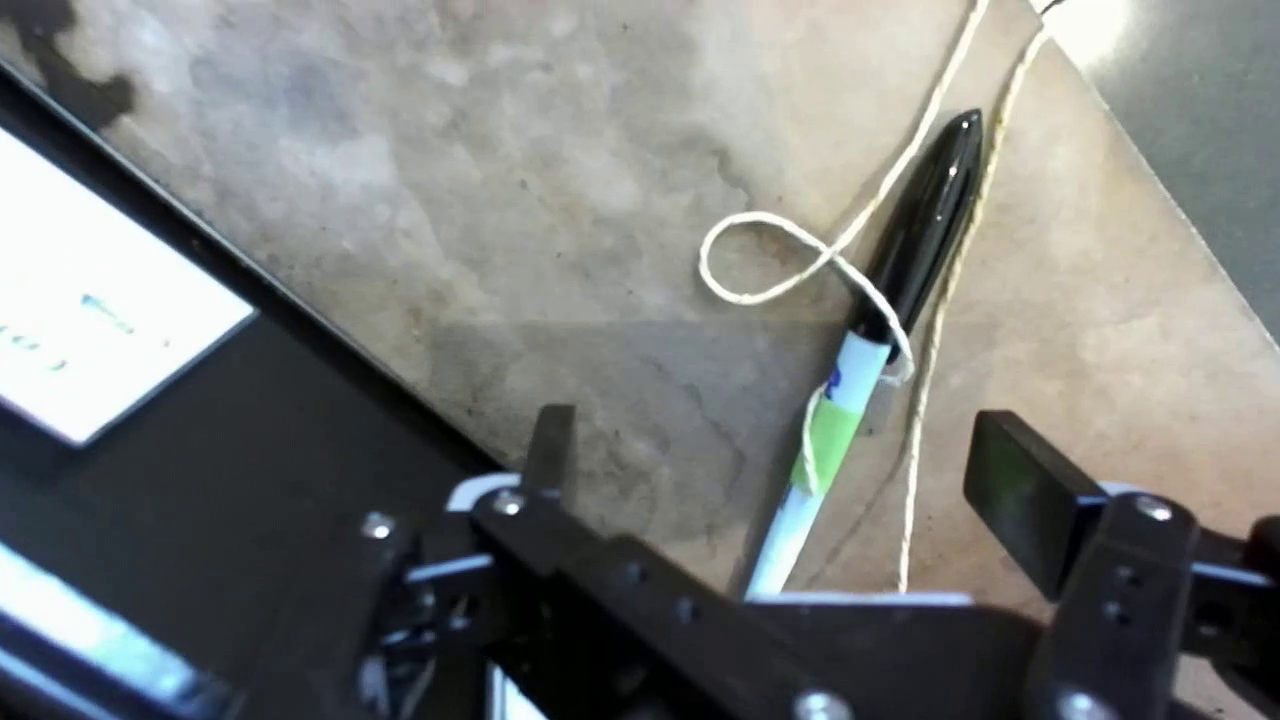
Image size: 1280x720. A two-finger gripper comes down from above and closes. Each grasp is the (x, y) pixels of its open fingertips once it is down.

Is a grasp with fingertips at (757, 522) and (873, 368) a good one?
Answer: No

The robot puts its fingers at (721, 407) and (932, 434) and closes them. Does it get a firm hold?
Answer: Yes

